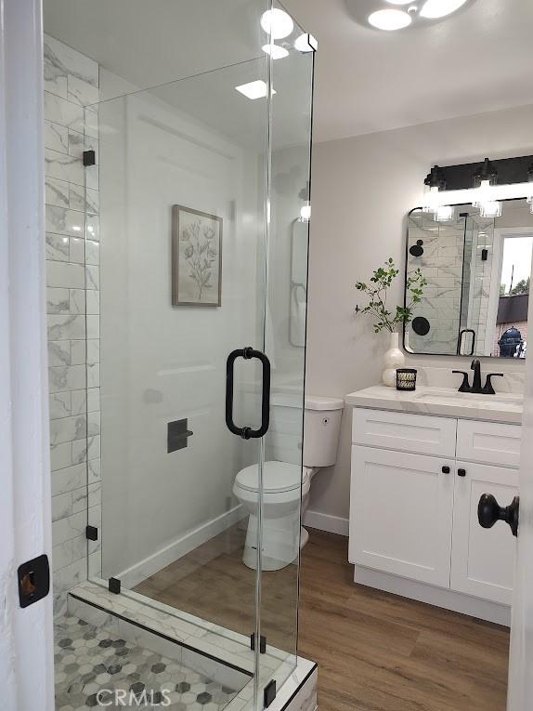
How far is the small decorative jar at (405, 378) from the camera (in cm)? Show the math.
Endpoints: (406, 368), (406, 391)
True size ≈ 12.5 cm
Apparent size = 391 − 368 = 23 px
Focal length ≈ 490 px
Distance from the camera = focal length × true size ÷ apparent size = 490 × 12.5 ÷ 23 = 266.3 cm
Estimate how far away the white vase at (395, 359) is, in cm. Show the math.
Endpoints: (397, 332), (390, 387)
True size ≈ 31.1 cm
Apparent size = √((397 − 390)² + (387 − 332)²) = 55 px
Distance from the camera = focal length × true size ÷ apparent size = 490 × 31.1 ÷ 55 = 277.1 cm
